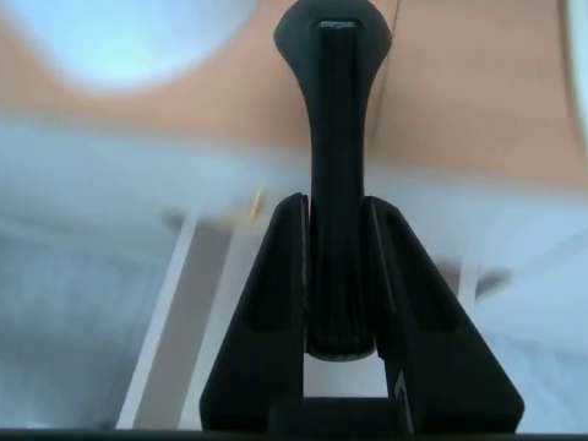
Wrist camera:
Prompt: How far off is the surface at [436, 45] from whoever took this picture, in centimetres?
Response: 22.1 cm

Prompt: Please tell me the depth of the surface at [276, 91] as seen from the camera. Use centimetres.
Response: 21.8 cm

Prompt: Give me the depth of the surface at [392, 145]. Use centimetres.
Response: 20.1 cm

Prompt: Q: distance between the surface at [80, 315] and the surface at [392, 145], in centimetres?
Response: 102.7 cm

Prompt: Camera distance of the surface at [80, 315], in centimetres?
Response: 100.5 cm

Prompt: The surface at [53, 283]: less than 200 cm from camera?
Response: yep

